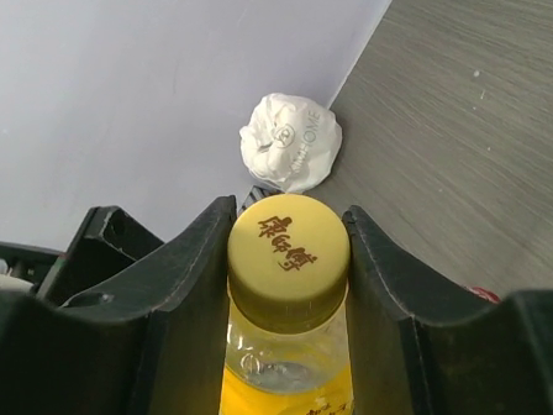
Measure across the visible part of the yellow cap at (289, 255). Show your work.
True size ~ 3.6 cm
Opposite edges: (289, 194), (289, 332)
Size in pixels = 332 - 194 = 138 px
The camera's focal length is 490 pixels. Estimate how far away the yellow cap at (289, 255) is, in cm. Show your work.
Distance from the camera = focal length * true size / size in pixels = 490 * 3.6 / 138 = 12.8 cm
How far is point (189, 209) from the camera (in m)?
0.85
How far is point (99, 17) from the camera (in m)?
0.64
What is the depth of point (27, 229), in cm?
75.1
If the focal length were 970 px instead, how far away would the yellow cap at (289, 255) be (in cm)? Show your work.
Distance from the camera = focal length * true size / size in pixels = 970 * 3.6 / 138 = 25.3 cm
